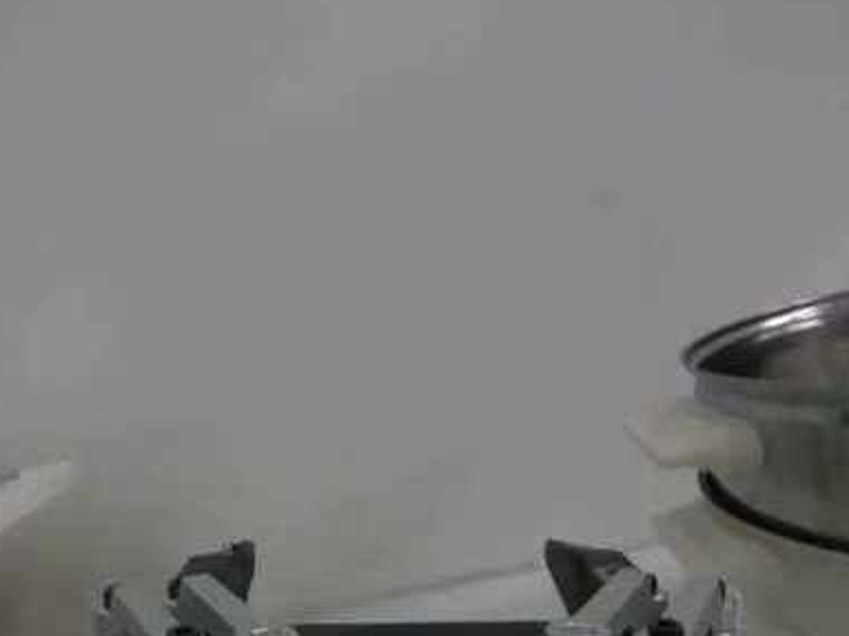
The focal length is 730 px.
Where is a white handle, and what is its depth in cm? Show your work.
Location: (683, 435)
Edge pixels: (628, 430), (758, 437)
Apparent size = √((758 − 628)² + (437 − 430)²) = 130 px
Real size ≈ 6.5 cm
Depth = focal length × real size / apparent size = 730 × 6.5 / 130 = 36.5 cm
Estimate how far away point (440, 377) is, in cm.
67.6
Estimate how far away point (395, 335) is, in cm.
67.2
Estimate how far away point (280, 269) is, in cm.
67.2
